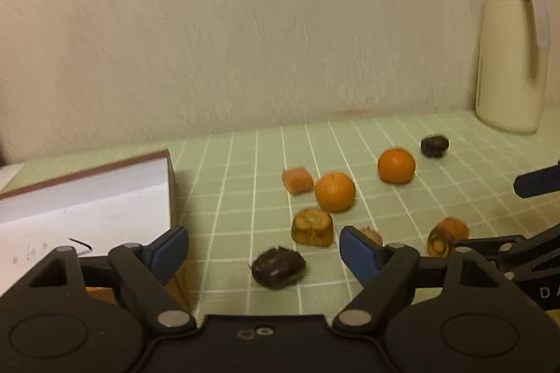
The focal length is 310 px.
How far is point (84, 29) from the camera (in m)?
0.434
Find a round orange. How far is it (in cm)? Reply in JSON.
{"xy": [333, 190], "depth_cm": 28.1}
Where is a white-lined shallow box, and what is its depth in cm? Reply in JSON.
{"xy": [108, 206], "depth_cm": 33.9}
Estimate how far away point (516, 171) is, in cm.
29.9
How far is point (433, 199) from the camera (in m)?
0.286
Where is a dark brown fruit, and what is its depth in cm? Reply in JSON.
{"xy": [278, 267], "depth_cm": 21.0}
